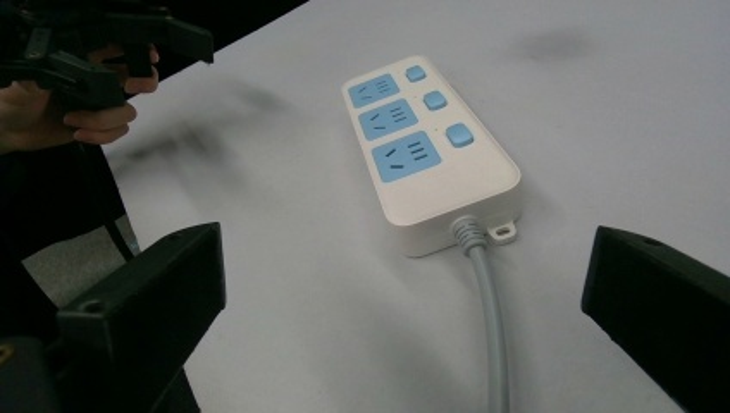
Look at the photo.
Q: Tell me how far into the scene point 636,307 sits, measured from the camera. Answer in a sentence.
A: It's 7.7 cm away.
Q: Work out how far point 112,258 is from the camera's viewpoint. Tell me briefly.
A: 145.6 cm from the camera.
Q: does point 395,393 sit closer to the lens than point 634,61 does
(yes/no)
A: yes
